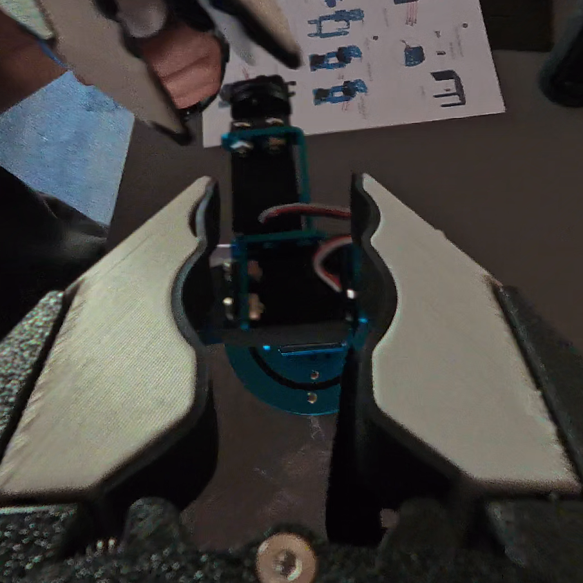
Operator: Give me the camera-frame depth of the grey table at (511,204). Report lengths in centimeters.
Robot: approximately 44.5 centimeters
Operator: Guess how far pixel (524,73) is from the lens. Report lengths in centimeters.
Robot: approximately 47.4 centimeters
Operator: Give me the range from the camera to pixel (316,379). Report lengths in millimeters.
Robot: approximately 348 millimeters
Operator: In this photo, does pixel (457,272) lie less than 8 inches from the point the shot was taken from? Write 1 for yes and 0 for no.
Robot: 1
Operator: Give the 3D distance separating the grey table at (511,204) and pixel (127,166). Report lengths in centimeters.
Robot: approximately 35.6 centimeters
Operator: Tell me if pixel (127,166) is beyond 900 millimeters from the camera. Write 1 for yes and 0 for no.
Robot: 0
